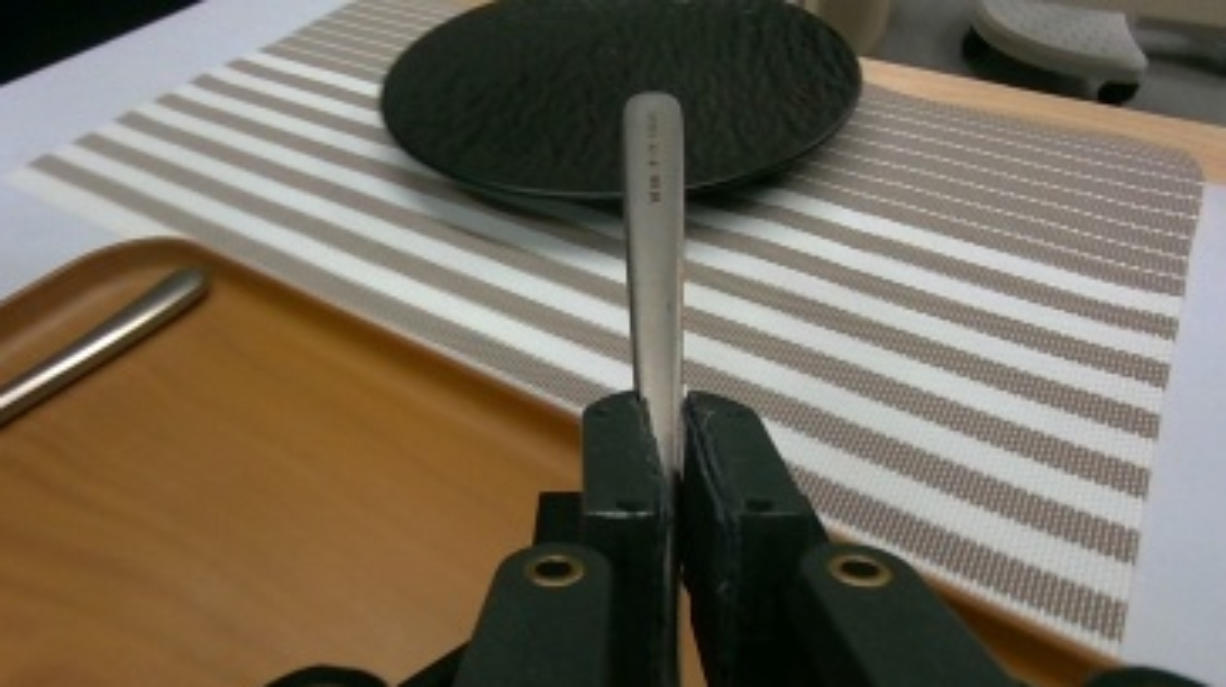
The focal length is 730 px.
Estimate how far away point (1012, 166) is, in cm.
29.3
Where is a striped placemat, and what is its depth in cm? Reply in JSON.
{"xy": [938, 284], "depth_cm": 24.9}
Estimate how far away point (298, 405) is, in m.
0.22
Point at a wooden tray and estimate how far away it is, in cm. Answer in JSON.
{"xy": [244, 516], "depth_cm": 19.5}
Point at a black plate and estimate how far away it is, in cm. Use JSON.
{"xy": [510, 85], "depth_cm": 34.2}
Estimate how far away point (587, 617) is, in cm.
6.1
